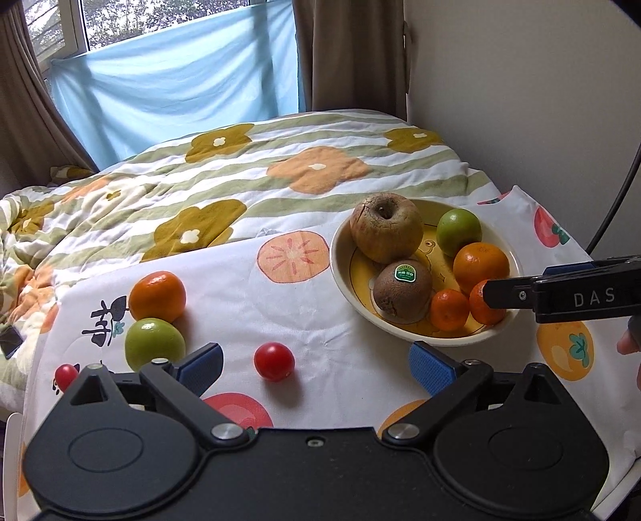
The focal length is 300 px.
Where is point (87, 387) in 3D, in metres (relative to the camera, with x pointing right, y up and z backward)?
(-0.075, -0.036, -0.072)

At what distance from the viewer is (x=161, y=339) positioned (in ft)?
0.734

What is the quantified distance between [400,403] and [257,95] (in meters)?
1.573

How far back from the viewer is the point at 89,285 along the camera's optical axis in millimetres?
331

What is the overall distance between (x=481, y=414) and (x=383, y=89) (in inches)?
62.97

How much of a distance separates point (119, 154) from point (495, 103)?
1779mm

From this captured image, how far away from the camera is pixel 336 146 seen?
3.087 ft

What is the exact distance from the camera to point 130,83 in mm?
1049

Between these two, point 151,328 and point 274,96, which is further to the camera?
point 274,96

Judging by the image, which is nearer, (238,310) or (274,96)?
(238,310)

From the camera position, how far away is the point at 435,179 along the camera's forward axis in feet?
2.489

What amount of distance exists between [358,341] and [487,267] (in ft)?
0.455

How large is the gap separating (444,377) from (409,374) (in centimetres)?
14.4

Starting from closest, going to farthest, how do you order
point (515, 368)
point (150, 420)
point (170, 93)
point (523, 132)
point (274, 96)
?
point (150, 420) → point (515, 368) → point (523, 132) → point (170, 93) → point (274, 96)

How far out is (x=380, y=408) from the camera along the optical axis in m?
0.218

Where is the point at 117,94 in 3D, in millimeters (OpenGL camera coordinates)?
(-1015, 936, -1060)

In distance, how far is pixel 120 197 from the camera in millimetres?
848

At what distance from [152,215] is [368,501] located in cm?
91.8

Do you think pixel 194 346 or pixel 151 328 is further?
pixel 194 346

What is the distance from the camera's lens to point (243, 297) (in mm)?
304

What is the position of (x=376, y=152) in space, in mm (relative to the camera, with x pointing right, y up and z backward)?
(200, 411, -909)

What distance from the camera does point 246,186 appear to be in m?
0.794

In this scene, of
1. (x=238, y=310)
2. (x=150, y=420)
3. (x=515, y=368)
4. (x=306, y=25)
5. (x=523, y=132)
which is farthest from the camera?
(x=306, y=25)
